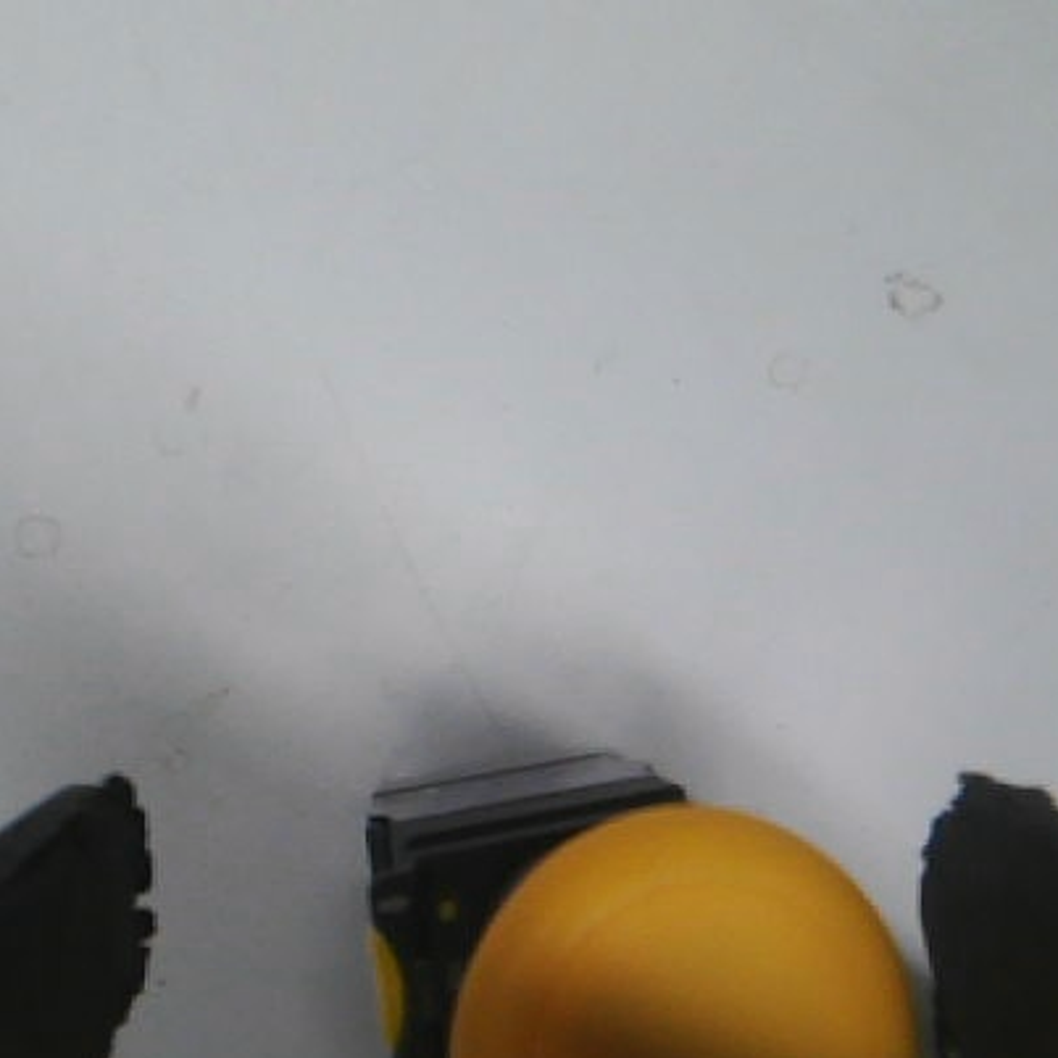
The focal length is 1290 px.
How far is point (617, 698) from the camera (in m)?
0.180
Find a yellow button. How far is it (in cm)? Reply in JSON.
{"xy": [688, 1046], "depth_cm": 10.1}
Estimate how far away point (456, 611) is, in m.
0.175
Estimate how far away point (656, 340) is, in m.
0.185
